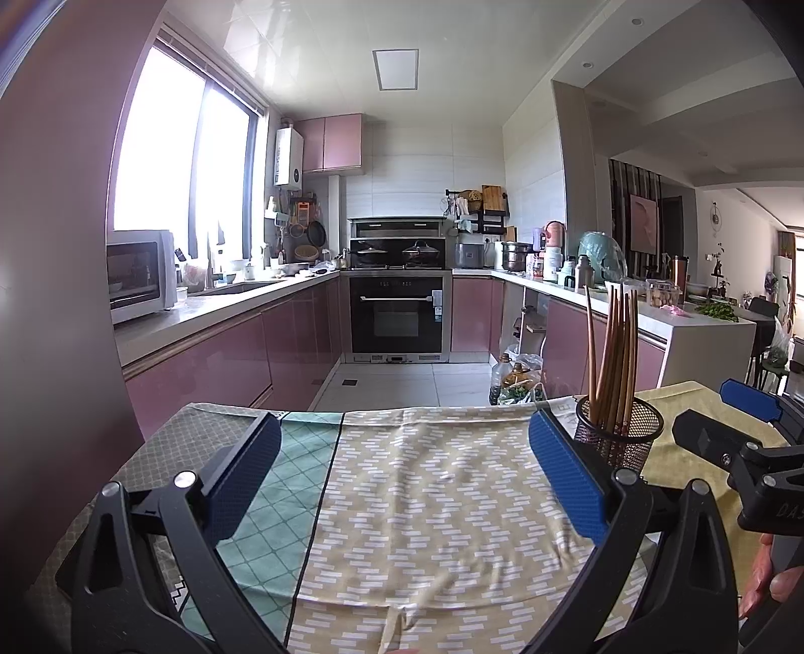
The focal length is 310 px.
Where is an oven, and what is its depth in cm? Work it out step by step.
Pixel: (397, 317)
Opposite edges: (348, 316), (450, 316)
Span in the image = 450 − 348 = 102 px
Actual span ≈ 83.2 cm
Distance = focal length × actual span / span in the image = 310 × 83.2 / 102 = 252.9 cm
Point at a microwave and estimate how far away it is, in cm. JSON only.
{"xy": [141, 274], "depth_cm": 63.1}
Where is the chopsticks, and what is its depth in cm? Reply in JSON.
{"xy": [616, 347], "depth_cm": 26.2}
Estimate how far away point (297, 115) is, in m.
2.268
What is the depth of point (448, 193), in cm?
278.0
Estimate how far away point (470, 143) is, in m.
2.685
